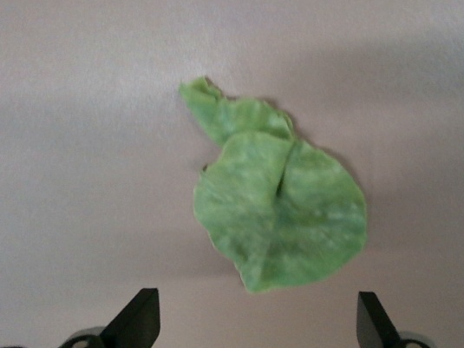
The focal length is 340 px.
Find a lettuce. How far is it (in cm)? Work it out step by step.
Position in the image: (277, 207)
Opposite edges: (186, 83), (330, 273)
Size in the image = √((330 - 186)² + (273 - 83)²) = 238 px
Real size ≈ 15.1 cm
Depth = focal length · real size / size in the image = 340 · 15.1 / 238 = 21.6 cm
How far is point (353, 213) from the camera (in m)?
0.209
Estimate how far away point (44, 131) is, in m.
0.210
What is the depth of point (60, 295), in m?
0.246
